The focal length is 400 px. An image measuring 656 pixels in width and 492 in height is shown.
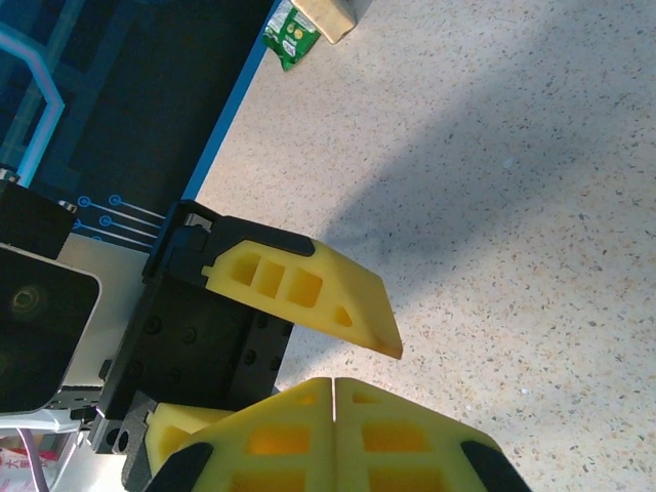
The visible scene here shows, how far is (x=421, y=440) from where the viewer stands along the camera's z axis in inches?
2.64

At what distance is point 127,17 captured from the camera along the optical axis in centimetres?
56.5

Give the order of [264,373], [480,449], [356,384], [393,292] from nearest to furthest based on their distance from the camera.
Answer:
[480,449] < [356,384] < [264,373] < [393,292]

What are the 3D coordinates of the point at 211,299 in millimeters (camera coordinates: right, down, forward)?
(-46, 19, 156)

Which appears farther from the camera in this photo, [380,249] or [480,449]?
[380,249]

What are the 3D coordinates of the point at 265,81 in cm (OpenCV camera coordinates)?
(-9.7, -25.7, 60.9)

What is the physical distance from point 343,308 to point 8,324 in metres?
0.092

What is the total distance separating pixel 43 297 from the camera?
0.377 feet

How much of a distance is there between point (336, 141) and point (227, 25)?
0.358 m

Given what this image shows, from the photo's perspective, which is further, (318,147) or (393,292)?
(318,147)

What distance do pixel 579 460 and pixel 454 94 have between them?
0.309 m

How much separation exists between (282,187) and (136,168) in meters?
0.288

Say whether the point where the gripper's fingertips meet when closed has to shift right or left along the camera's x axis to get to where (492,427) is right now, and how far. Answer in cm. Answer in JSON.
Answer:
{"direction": "right", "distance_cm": 11.2}

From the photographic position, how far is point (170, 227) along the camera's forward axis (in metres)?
0.157

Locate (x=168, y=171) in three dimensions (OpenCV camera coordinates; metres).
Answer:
(-0.272, -0.133, 0.677)

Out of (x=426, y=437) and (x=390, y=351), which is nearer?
(x=426, y=437)

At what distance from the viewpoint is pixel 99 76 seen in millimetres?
567

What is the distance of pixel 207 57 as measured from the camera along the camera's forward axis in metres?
0.654

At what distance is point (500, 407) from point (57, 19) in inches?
26.36

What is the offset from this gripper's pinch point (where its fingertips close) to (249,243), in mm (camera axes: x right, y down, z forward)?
(-27, -37, 37)

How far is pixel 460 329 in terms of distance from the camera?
31.1 cm

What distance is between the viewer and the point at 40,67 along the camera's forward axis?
1.712ft

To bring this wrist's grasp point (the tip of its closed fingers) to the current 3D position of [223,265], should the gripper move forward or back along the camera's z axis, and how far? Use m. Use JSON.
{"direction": "forward", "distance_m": 0.038}

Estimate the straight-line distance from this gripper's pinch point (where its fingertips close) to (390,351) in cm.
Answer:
2.2

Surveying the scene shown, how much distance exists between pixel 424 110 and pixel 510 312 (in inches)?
8.45

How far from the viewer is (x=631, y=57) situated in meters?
0.287

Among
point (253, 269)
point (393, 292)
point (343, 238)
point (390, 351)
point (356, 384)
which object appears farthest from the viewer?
point (343, 238)
